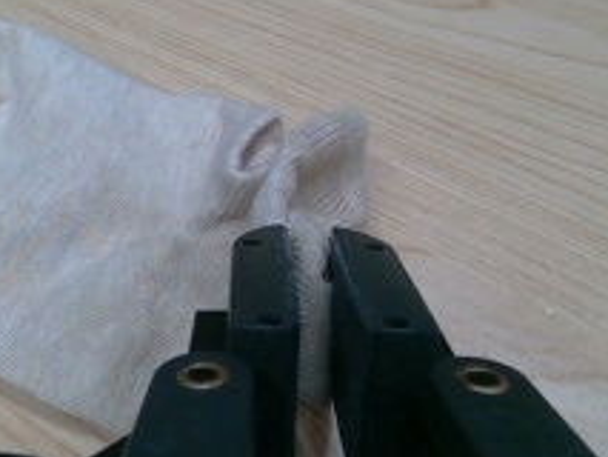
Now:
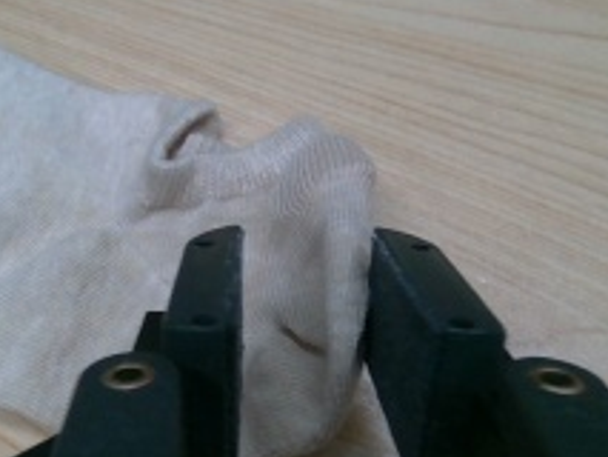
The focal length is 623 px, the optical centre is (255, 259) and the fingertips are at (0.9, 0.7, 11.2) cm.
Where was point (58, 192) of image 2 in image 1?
[124, 193]
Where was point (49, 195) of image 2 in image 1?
[115, 196]
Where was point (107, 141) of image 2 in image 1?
[168, 142]
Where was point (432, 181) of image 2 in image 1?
[496, 207]
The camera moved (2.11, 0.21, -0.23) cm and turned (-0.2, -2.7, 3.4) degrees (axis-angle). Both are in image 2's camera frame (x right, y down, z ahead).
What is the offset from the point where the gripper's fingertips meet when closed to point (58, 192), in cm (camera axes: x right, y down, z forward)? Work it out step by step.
Same point in image 1: (124, 193)
Lens distortion: small
With the camera's turn undone = (124, 193) rotated by (0.2, 2.7, -3.4) degrees = (151, 198)
Parallax in x = 151 − 58 = 93 px
Pixels from centre = 151 − 255 = -104 px
Depth = (focal length × move right − pixels from centre × move ahead) / parallax = (623 × 2.11 − (-104) × (-0.23)) / 93 = (1314.53 − 23.92) / 93 = 1290.61 / 93 = 13.9 cm
Right of the camera = (x − centre x) × depth / focal length = (58 − 255) × 13.9 / 623 = -4.4 cm
Down from the camera = (y − centre y) × depth / focal length = (192 − 259) × 13.9 / 623 = -1.5 cm
Offset = (right, down, depth) − fingertips = (-4.4, -1.5, 13.9) − (0.9, 0.7, 11.2) = (-5.3, -2.2, 2.7) cm
Is that point where the fingertips would close? no
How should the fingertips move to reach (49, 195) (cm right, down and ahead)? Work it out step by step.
Same point in image 1: (115, 196)
Lens distortion: small
With the camera's turn undone = (115, 196) rotated by (0.2, 2.7, -3.4) degrees = (142, 202)
Parallax in x = 142 − 49 = 93 px
Pixels from centre = 142 − 255 = -113 px
Depth = (focal length × move right − pixels from centre × move ahead) / parallax = (623 × 2.11 − (-113) × (-0.23)) / 93 = (1314.53 − 25.99) / 93 = 1288.54 / 93 = 13.9 cm
Right of the camera = (x − centre x) × depth / focal length = (49 − 255) × 13.9 / 623 = -4.6 cm
Down from the camera = (y − centre y) × depth / focal length = (195 − 259) × 13.9 / 623 = -1.4 cm
Offset = (right, down, depth) − fingertips = (-4.6, -1.4, 13.9) − (0.9, 0.7, 11.2) = (-5.5, -2.1, 2.7) cm
Is that point where the fingertips would close? no
